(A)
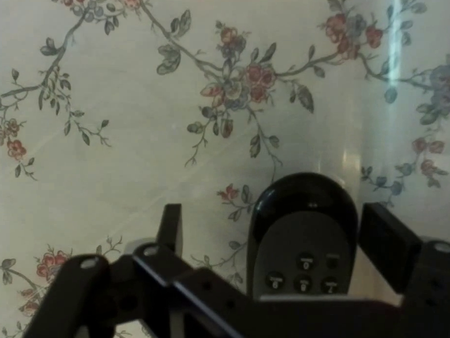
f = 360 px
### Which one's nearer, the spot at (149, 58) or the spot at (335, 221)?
The spot at (335, 221).

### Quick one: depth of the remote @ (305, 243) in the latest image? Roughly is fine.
16 centimeters.

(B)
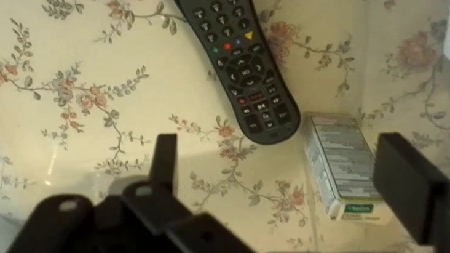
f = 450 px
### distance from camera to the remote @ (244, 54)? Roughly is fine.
34 centimeters.

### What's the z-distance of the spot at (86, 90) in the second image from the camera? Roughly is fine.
38 centimeters.

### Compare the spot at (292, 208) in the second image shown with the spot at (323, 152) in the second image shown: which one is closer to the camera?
The spot at (323, 152) in the second image shown.

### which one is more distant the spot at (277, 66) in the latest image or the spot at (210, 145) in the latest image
The spot at (210, 145) in the latest image.

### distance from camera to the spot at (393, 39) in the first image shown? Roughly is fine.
18 centimeters.

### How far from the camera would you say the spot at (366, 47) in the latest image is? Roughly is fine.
36 centimeters.

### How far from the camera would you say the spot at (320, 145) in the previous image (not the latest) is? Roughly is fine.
19 centimeters.

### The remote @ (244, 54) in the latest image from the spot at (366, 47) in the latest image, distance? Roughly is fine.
10 centimeters.

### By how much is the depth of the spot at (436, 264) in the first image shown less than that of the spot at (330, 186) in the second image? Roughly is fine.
23 centimeters.

